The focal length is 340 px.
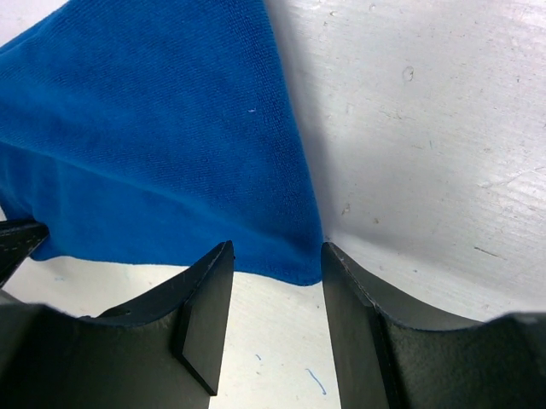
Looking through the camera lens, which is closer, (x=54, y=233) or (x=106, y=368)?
(x=106, y=368)

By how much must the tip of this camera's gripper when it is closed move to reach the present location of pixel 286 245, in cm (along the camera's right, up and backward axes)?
(0.5, -0.1, -2.4)

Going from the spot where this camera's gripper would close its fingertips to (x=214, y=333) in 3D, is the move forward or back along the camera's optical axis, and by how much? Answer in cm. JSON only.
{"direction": "back", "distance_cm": 4.1}

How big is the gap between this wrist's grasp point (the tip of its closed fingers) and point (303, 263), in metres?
0.03

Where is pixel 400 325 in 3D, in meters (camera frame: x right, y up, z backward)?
(0.022, -0.021, -0.061)

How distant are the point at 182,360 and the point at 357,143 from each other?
0.11 m

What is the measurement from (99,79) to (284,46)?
9.8cm

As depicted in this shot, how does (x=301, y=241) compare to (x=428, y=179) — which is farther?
(x=301, y=241)

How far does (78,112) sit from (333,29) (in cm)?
14.2

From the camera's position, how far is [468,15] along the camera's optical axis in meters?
0.11

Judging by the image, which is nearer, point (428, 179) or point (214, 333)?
point (214, 333)

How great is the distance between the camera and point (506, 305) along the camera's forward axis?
149 millimetres

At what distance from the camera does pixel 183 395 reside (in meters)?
0.08

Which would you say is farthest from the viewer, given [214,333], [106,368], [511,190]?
[511,190]

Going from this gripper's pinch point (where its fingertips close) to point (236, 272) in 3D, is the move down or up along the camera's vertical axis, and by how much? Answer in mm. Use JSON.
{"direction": "down", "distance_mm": 22}

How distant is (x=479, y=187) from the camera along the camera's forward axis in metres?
0.13

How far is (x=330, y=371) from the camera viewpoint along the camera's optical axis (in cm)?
21.5

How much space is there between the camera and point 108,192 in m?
0.21

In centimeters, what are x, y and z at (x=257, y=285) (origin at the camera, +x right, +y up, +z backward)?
(-1.4, -4.7, -20.9)

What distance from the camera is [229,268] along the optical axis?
5.36 inches

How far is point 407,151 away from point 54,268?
327 millimetres

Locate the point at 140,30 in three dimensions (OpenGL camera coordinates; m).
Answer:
(-0.064, 0.082, -0.151)

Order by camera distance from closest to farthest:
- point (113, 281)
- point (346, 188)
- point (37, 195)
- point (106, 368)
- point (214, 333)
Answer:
point (106, 368)
point (214, 333)
point (346, 188)
point (37, 195)
point (113, 281)

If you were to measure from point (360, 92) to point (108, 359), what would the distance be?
0.13 metres

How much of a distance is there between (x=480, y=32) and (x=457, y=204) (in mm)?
64

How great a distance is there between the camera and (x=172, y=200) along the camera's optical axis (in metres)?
0.19

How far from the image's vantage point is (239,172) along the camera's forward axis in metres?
0.16
